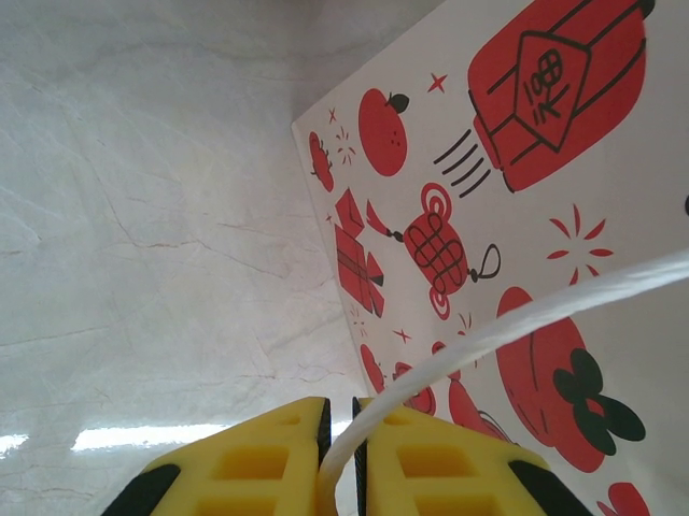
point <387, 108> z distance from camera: 183 mm
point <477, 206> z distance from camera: 150 mm
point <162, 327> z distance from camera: 255 mm
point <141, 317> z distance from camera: 250 mm
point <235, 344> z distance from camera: 273 mm
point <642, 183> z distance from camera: 99 mm
